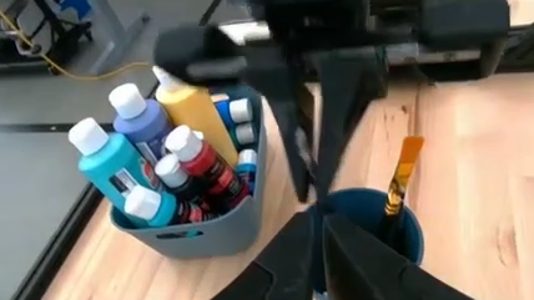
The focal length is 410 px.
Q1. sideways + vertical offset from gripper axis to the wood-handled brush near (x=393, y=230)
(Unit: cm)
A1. 6.4 cm to the right, then 7.8 cm down

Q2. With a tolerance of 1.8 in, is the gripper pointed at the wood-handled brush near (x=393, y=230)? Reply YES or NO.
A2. NO

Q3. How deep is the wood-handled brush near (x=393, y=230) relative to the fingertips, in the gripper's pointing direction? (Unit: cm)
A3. About 14.2 cm

